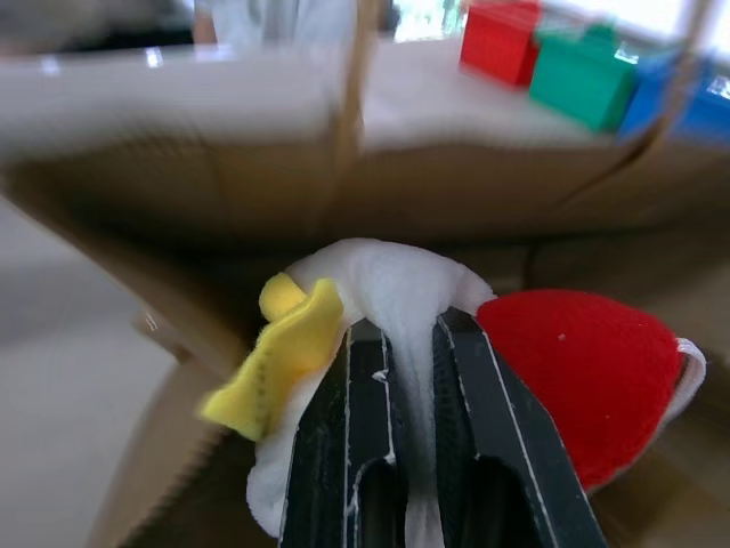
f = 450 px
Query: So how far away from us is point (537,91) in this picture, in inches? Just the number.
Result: 20.5
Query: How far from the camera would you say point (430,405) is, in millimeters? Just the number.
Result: 78
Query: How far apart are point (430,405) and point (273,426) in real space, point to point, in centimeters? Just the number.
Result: 3.3
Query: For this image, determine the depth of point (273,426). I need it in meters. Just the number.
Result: 0.089
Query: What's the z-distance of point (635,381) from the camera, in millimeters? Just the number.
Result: 88
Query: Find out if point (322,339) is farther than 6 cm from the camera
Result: Yes.
